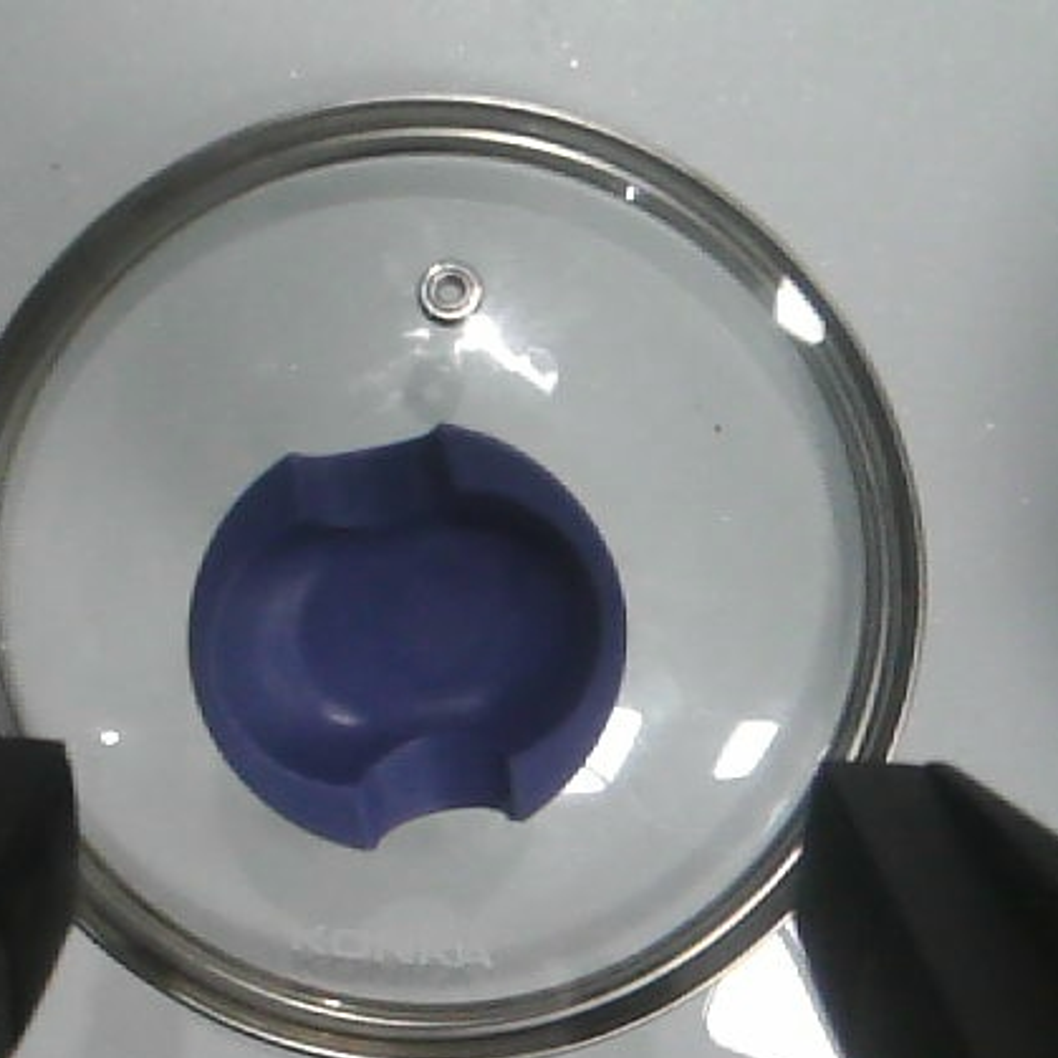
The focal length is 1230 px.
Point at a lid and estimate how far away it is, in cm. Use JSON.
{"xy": [425, 465], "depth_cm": 17.4}
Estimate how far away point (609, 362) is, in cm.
22.6
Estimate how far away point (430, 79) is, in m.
0.223
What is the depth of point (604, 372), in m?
0.226
